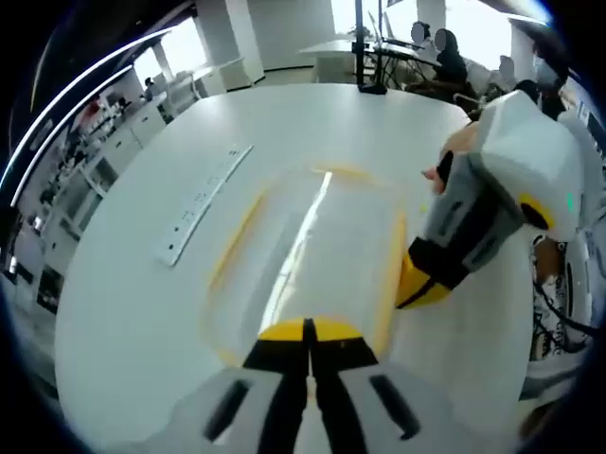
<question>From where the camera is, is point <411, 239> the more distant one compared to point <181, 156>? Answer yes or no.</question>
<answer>no</answer>
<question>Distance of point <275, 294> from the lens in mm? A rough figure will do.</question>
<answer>I'd estimate 212 millimetres.</answer>
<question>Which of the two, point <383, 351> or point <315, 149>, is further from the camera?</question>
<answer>The farther one is point <315, 149>.</answer>
